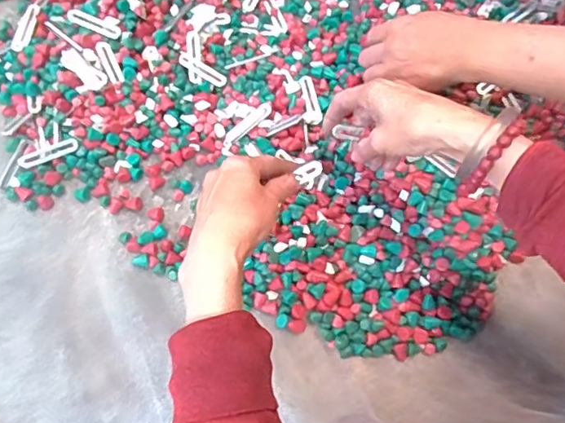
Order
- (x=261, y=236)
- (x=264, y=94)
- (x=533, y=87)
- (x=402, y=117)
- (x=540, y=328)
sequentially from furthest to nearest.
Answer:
(x=264, y=94)
(x=540, y=328)
(x=533, y=87)
(x=402, y=117)
(x=261, y=236)

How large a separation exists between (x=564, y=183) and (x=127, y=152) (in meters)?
0.411

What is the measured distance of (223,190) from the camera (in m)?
0.362

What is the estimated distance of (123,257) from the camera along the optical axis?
523 mm

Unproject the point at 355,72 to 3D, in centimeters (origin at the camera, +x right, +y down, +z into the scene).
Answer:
(8.2, -15.5, 58.5)

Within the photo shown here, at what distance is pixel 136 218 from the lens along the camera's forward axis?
1.776 ft

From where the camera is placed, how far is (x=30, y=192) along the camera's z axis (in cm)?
53.5

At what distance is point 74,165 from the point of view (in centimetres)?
54.5

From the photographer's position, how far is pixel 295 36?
23.83 inches

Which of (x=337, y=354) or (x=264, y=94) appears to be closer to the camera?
(x=337, y=354)

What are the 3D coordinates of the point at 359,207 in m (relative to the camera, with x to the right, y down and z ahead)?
(0.078, -0.004, 0.531)

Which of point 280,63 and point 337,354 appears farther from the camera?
point 280,63

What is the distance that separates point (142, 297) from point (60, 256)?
0.092m

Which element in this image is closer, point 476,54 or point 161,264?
point 476,54

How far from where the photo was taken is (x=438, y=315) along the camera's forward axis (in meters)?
0.514

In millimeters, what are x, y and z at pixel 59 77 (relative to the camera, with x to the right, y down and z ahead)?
(-234, -141, 550)

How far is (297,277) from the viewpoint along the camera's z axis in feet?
1.682

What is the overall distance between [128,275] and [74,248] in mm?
61

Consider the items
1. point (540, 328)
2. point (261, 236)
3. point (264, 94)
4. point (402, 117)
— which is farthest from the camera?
point (264, 94)

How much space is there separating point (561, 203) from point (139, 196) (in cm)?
39.2

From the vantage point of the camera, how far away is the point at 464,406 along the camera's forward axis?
1.569 feet

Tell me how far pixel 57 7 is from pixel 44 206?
8.80 inches

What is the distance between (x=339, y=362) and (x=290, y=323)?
5.9 centimetres
